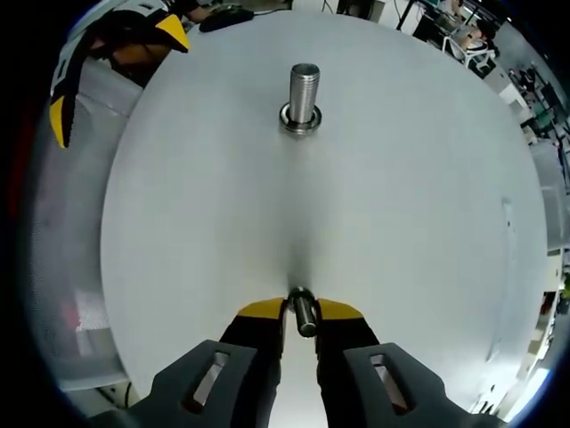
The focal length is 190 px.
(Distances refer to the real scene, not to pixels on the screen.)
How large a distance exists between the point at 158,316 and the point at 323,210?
180 millimetres

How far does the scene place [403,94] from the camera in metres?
0.174

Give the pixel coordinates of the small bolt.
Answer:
(303, 314)

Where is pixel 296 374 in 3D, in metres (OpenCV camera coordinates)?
(0.003, 0.134, 0.121)

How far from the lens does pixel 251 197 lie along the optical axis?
0.476 ft

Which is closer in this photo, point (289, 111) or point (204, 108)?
point (289, 111)

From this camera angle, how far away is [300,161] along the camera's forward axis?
151mm

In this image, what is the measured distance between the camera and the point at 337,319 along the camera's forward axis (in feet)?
0.261

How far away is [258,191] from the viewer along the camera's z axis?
146 millimetres

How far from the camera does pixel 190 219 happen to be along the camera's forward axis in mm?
141

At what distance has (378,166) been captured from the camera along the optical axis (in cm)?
15.3

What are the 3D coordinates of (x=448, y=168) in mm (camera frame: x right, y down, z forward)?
(180, -57, 158)

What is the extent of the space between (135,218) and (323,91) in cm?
23.3

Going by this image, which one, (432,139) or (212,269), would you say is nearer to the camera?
(212,269)

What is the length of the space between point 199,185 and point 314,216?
0.100 meters

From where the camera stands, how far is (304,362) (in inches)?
4.85

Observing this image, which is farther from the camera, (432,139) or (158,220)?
(432,139)

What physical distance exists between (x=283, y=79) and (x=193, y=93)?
0.107m
